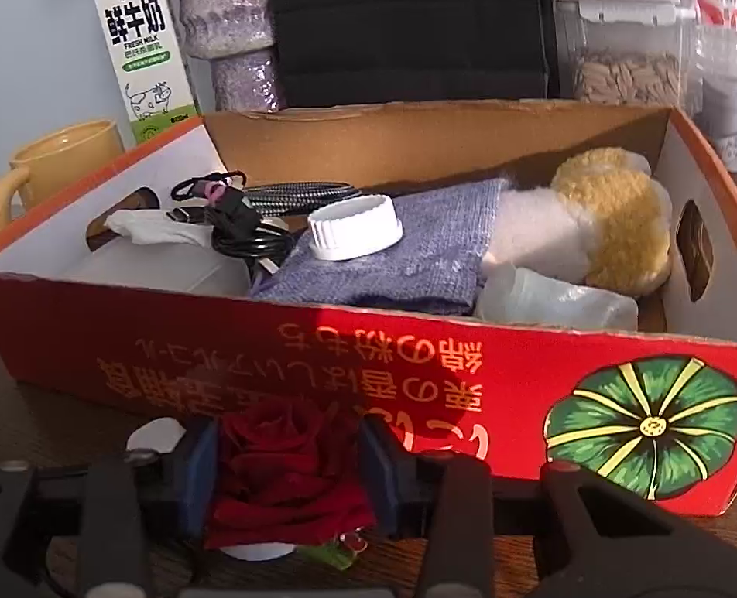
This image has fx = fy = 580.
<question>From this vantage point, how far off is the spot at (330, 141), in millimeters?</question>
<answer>Approx. 377 millimeters</answer>
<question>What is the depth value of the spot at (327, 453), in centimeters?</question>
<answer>Approx. 14.3 centimeters</answer>
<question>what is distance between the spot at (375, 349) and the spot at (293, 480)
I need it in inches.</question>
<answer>Approx. 1.7 inches</answer>
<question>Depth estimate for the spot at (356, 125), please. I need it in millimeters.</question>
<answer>Approx. 365 millimeters</answer>
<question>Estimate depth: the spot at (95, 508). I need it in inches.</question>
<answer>Approx. 2.8 inches</answer>
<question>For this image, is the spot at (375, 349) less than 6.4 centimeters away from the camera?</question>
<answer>No</answer>
